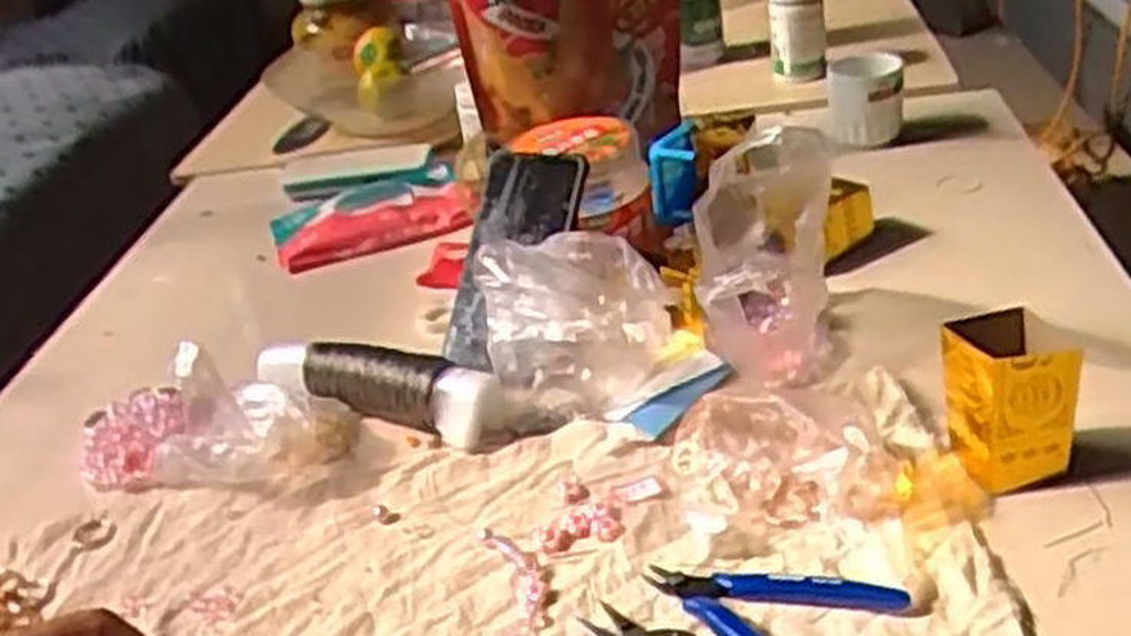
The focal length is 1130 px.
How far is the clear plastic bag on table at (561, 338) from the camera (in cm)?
68.4
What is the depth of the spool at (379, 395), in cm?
72.6
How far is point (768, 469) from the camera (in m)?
0.581
